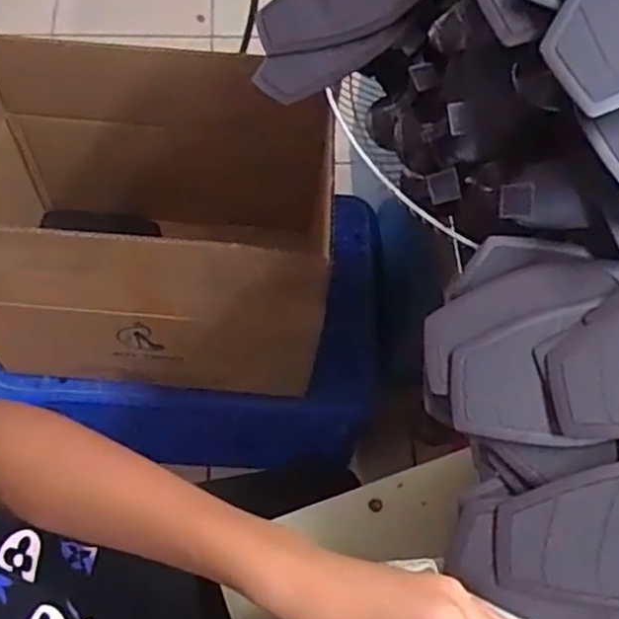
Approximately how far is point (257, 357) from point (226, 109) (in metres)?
0.331

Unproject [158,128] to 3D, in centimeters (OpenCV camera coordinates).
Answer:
(-21.1, -25.2, 98.5)

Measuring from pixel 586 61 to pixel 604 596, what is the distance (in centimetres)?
30.0

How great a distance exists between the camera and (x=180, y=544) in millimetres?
399

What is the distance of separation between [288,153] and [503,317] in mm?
639

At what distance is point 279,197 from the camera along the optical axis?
43.36 inches

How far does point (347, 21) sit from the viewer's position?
0.549 m

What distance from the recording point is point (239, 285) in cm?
77.5

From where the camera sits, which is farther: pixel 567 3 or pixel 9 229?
pixel 9 229

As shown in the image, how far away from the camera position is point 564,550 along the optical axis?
40.9 cm

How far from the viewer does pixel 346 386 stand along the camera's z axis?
1.084 metres

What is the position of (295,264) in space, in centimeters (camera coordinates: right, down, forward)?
(-1.5, -4.7, 74.1)

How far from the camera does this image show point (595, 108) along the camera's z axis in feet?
1.294

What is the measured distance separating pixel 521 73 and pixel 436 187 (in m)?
0.105

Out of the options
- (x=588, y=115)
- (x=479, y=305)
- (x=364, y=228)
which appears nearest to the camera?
(x=588, y=115)

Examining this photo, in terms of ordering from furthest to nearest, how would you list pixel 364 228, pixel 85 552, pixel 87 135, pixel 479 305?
pixel 364 228 → pixel 87 135 → pixel 85 552 → pixel 479 305

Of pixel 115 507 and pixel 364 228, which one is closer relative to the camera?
pixel 115 507

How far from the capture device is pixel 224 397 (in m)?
1.045

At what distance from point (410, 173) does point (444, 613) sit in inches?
12.06

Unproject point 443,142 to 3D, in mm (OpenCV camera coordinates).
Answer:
(90, -112, 486)

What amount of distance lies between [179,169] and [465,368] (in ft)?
2.375

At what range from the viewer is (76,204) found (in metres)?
1.129

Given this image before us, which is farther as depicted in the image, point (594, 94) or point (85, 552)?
point (85, 552)
